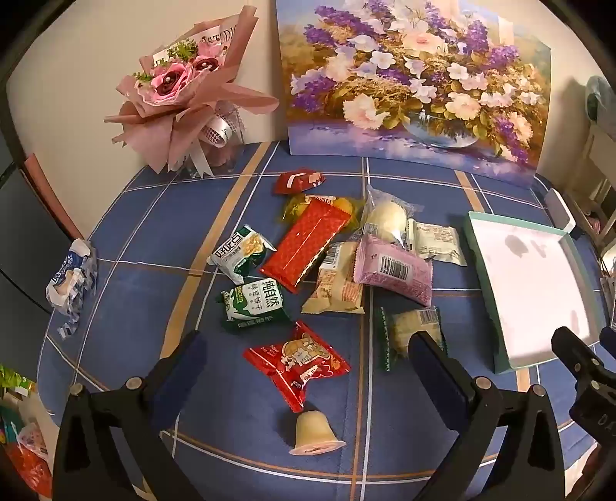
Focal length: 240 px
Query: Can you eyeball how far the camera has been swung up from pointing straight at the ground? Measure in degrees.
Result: 39
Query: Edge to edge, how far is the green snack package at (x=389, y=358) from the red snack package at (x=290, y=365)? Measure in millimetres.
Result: 34
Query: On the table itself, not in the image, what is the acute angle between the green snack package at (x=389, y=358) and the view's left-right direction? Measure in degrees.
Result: 89
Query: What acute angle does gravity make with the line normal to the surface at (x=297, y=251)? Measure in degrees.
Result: 18
